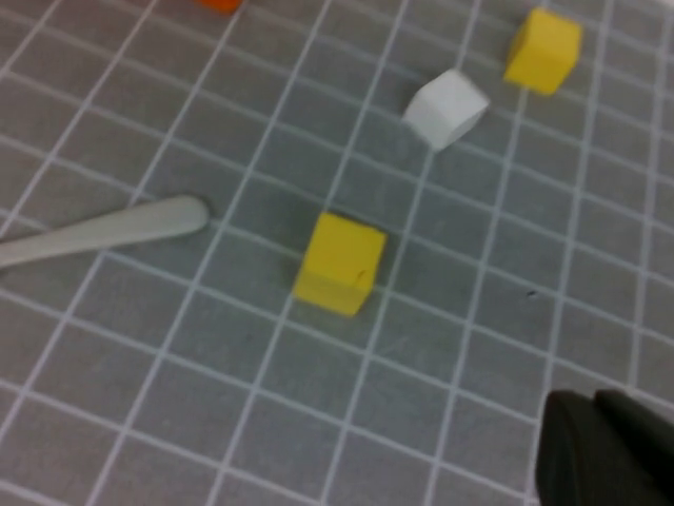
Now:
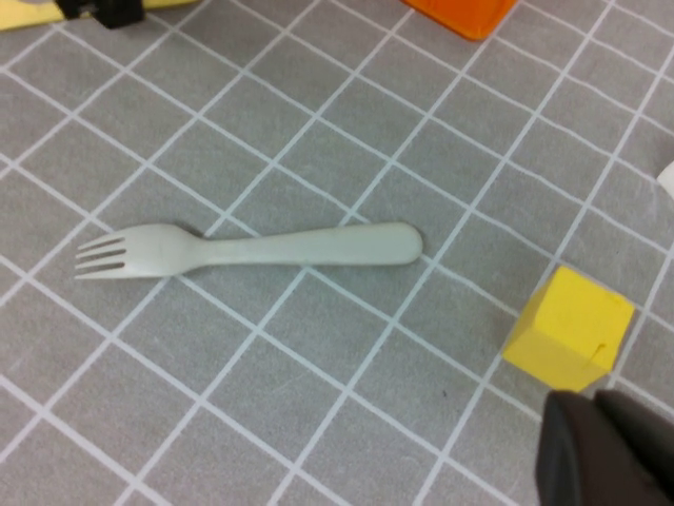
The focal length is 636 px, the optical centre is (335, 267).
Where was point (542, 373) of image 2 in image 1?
[327, 302]
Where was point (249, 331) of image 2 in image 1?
[57, 320]
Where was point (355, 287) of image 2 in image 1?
[153, 260]
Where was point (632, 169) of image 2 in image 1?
[382, 112]
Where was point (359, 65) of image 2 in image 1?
[120, 49]
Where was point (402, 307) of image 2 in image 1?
[200, 270]
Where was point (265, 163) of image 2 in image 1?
[43, 159]
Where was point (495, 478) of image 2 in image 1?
[301, 395]
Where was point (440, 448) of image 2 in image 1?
[252, 382]
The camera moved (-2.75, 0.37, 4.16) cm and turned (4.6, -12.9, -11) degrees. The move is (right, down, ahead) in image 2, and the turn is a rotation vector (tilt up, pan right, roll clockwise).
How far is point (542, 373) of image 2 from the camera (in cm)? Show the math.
Match in image 1: (327, 302)
Lens distortion: small
Corrected for the turn = (327, 302) rotated by (-4.6, 12.9, 11) degrees = (460, 367)
Disparity in x = 460 - 542 = -82 px
Pixels from centre = 460 - 335 = 125 px
Depth = (focal length * move right - pixels from centre * move ahead) / disparity = (636 * (-2.75) - 125 * 4.16) / (-82) = (-1749 - 520) / (-82) = -2269 / (-82) = 27.7 cm
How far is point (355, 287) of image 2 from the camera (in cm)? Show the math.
Match in image 1: (153, 260)
Lens distortion: small
Corrected for the turn = (153, 260) rotated by (-4.6, 12.9, 11) degrees = (300, 290)
Disparity in x = 300 - 355 = -55 px
Pixels from centre = 300 - 335 = -35 px
Depth = (focal length * move right - pixels from centre * move ahead) / disparity = (636 * (-2.75) - (-35) * 4.16) / (-55) = (-1749 - (-145.6)) / (-55) = -1603.4 / (-55) = 29.2 cm
